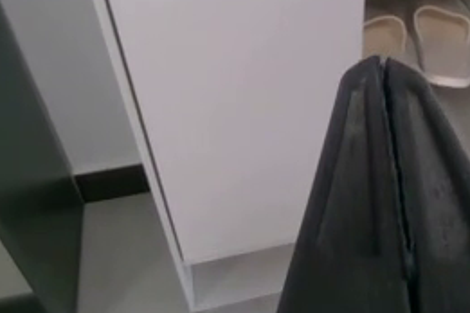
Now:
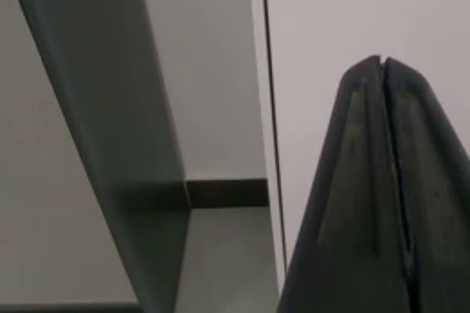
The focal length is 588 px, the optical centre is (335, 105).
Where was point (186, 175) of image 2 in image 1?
[73, 170]
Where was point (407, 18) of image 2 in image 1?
out of view
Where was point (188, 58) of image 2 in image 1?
[53, 50]
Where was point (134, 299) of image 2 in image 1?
[28, 290]
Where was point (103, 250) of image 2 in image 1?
out of view
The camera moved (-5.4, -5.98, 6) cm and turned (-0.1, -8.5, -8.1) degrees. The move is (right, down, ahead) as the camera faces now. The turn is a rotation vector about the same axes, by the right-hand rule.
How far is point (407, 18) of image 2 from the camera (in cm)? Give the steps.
Match in image 1: out of view, so can't triangulate
Depth ≈ 47.9 cm
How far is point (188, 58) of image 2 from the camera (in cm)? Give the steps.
Match in image 1: (53, 50)
Lens distortion: small
With the camera's turn undone = (53, 50) rotated by (0.1, 8.5, 8.1) degrees = (163, 21)
Shift in y = 21 − 58 = -37 px
Pixels from centre = 21 − 105 = -84 px
Depth = (focal length × move down − pixels from centre × move ahead) ÷ shift = (588 × (-5.98) − (-84) × 6) ÷ (-37) = (-3516.24 − (-504)) ÷ (-37) = -3012.24 ÷ (-37) = 81.4 cm
